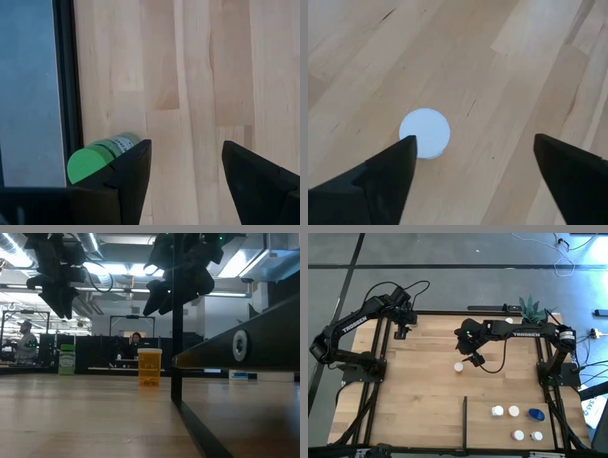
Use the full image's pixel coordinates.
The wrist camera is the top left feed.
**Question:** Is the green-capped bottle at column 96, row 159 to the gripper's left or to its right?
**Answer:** left

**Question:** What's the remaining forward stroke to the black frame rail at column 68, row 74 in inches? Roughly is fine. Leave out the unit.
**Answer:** 8

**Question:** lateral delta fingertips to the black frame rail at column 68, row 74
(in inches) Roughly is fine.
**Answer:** 6 to the left

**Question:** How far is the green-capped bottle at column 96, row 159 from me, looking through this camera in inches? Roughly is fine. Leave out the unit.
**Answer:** 8

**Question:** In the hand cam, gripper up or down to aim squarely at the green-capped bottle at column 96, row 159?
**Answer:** down

